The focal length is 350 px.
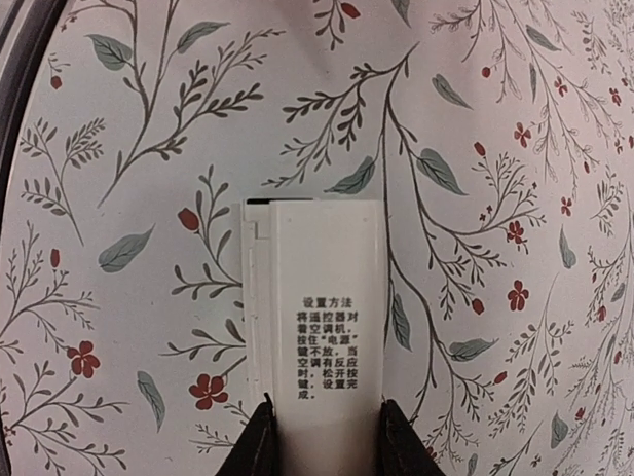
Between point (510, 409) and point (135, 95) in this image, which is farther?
point (510, 409)

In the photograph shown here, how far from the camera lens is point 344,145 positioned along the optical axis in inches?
6.12

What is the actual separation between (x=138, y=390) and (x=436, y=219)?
164mm

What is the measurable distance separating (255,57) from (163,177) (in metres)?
0.07

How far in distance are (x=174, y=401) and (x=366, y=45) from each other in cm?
19.5

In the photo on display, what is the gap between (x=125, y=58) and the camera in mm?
137

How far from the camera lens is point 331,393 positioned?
3.24 inches

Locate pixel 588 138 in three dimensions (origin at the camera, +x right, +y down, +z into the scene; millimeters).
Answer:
(188, -69, 186)

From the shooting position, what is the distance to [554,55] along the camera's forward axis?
183 mm

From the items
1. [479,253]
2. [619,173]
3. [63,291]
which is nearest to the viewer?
[63,291]

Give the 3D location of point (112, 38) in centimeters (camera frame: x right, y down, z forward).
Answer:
(-10.3, -9.9, 13.5)

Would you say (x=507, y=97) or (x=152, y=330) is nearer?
(x=152, y=330)

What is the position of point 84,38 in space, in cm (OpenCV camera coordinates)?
(-12.0, -10.2, 13.2)

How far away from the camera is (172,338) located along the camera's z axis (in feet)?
0.47

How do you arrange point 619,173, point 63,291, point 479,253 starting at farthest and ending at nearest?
1. point 619,173
2. point 479,253
3. point 63,291

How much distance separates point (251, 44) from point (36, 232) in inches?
5.37

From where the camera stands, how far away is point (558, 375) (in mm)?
180

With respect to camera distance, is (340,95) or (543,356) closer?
(340,95)

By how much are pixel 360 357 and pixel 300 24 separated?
0.15 meters

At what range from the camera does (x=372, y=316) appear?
83mm

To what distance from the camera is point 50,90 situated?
13.0 centimetres

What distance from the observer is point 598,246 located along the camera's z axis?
187 mm

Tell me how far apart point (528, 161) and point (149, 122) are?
0.20 m
